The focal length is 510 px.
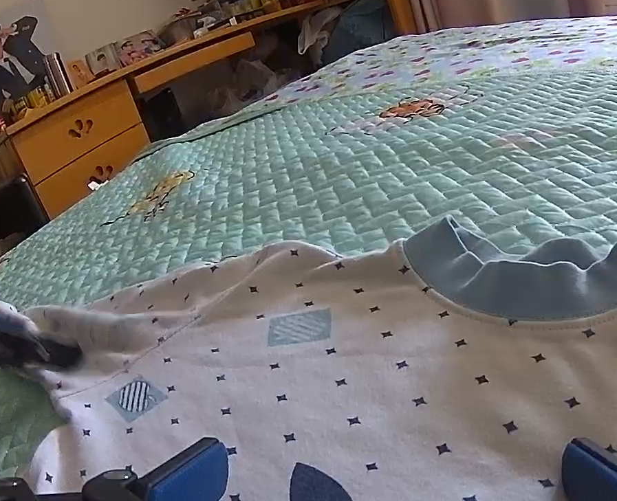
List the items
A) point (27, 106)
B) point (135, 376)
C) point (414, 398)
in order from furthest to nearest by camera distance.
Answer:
point (27, 106) → point (135, 376) → point (414, 398)

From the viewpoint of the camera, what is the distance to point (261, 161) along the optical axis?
0.55 m

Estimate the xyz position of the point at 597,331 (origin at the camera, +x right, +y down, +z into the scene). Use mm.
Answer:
(101, 27, 159)

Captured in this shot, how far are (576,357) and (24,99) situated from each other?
1930 millimetres

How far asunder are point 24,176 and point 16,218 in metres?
0.14

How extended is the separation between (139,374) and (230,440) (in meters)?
0.09

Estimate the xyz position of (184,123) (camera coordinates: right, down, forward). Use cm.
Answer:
(-47.3, -48.1, 186.3)

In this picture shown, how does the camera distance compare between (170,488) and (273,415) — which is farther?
(273,415)

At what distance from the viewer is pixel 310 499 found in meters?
0.14

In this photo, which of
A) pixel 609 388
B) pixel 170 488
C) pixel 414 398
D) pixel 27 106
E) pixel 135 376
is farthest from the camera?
pixel 27 106

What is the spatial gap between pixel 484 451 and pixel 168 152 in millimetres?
759

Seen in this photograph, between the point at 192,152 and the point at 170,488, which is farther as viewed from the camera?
the point at 192,152

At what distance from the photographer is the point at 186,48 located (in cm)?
163.7

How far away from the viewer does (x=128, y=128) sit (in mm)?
1496

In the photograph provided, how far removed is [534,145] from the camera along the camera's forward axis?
342 millimetres

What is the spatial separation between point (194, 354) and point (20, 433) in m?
0.12

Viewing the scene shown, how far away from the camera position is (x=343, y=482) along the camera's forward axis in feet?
0.48

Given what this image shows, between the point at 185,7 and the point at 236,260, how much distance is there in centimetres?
235.5

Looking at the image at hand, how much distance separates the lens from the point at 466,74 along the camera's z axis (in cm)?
71.9

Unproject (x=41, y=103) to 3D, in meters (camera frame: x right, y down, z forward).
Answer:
(-0.950, -0.536, 1.586)

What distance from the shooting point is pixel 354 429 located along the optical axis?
16.5 cm

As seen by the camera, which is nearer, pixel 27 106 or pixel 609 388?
pixel 609 388

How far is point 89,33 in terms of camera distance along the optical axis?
6.162 feet
